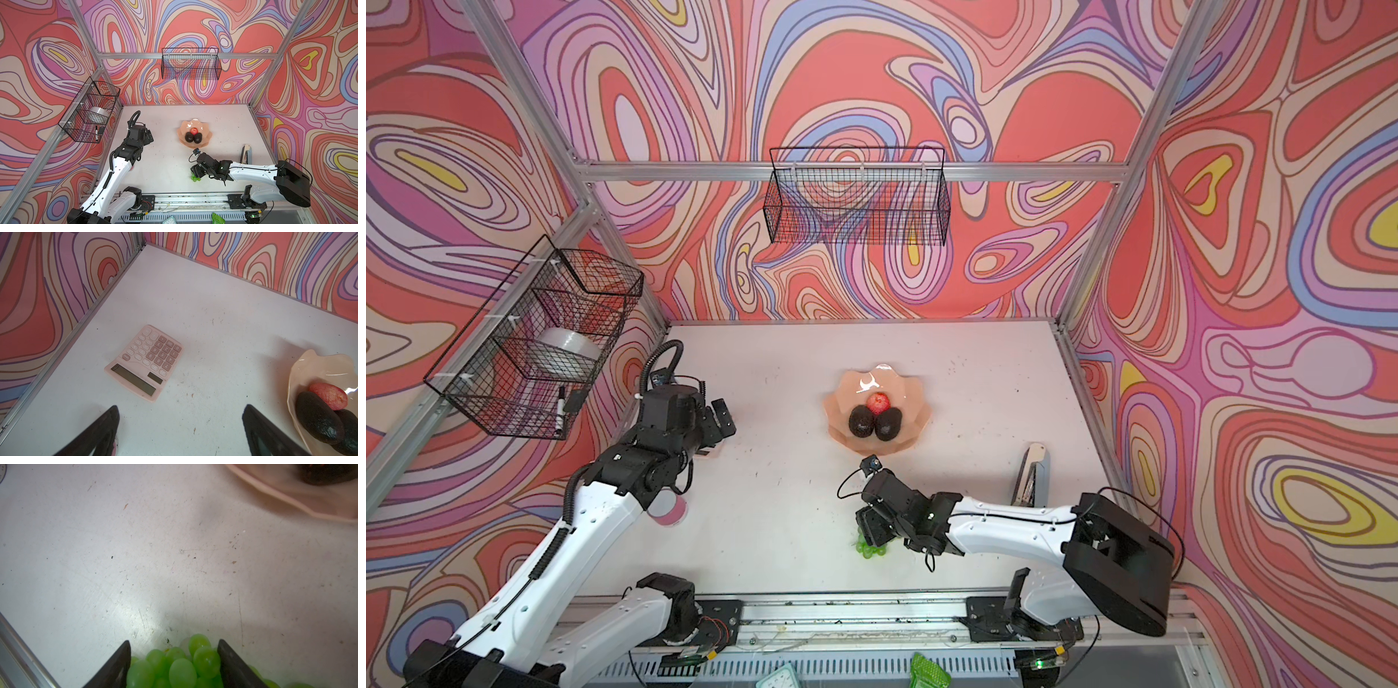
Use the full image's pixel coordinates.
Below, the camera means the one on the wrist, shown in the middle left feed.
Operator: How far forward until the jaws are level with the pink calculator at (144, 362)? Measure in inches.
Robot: 6.7
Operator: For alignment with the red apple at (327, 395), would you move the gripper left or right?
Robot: right
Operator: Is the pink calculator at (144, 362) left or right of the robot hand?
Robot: left
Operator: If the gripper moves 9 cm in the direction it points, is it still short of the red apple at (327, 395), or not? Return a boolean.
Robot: True
